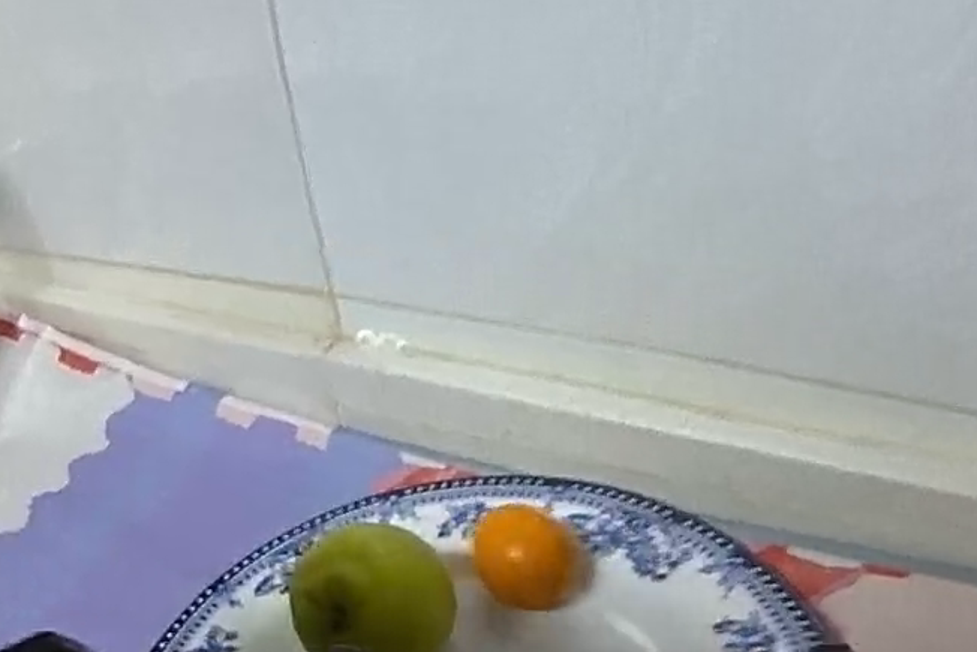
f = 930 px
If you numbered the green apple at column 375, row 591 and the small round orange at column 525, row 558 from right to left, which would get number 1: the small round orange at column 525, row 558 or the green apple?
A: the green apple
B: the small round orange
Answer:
B
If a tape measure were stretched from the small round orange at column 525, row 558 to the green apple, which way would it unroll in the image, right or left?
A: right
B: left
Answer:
B
